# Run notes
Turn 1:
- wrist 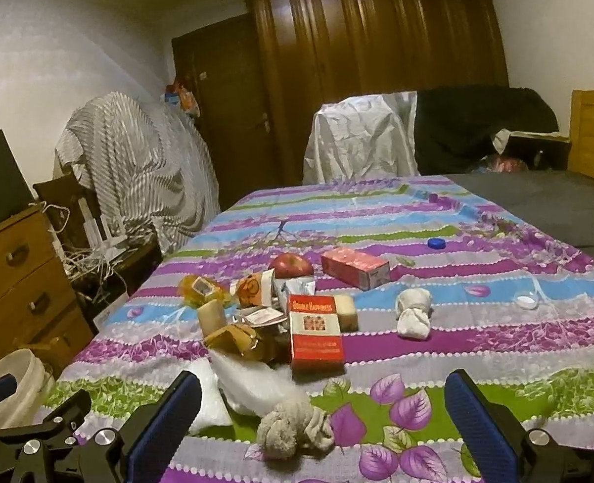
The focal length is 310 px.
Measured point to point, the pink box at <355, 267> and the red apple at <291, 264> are 0.11 m apart.
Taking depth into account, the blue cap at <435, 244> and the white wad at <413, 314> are 0.30 m apart.
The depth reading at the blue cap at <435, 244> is 0.59 m.
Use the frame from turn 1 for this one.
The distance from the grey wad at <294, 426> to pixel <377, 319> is 0.22 m.
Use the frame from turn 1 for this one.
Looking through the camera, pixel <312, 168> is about 2.02 m away.
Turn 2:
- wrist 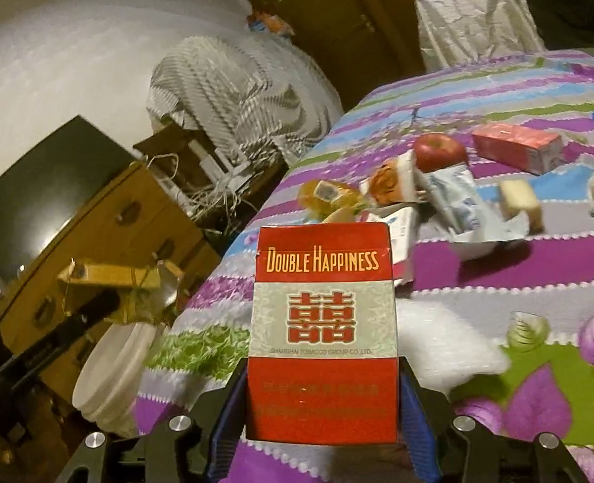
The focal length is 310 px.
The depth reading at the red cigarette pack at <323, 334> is 0.11 m.
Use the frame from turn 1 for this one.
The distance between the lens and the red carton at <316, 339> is 0.31 m.
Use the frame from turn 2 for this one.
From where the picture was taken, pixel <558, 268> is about 0.16 m away.
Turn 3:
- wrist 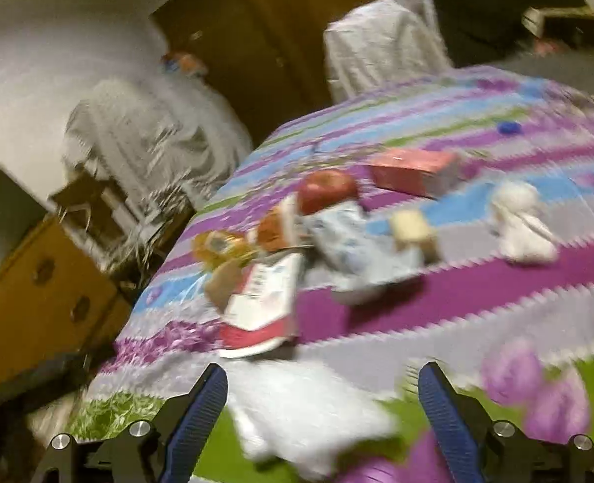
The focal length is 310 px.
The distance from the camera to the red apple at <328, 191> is 0.33 m.
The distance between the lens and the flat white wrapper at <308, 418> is 0.12 m.
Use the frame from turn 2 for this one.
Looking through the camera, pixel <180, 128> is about 1.58 m away.
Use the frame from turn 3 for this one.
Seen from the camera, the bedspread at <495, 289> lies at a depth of 0.17 m.
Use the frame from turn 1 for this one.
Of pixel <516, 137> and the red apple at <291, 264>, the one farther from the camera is pixel <516, 137>.
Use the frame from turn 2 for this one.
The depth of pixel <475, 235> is 0.19 m.
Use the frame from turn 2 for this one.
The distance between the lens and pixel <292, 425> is 0.09 m.
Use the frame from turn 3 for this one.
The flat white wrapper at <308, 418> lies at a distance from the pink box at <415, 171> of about 0.29 m.
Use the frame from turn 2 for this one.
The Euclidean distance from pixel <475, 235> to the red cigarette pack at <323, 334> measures 0.15 m.
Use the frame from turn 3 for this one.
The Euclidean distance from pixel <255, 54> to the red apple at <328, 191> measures 2.58 m.
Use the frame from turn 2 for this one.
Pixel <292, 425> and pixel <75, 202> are 1.29 m apart.
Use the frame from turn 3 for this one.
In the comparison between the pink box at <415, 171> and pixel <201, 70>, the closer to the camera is the pink box at <415, 171>.
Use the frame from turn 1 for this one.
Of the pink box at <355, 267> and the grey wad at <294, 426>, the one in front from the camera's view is the grey wad.
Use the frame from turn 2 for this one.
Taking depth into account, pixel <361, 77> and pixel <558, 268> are 2.70 m apart.
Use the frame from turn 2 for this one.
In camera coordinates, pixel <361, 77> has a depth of 2.39 m.
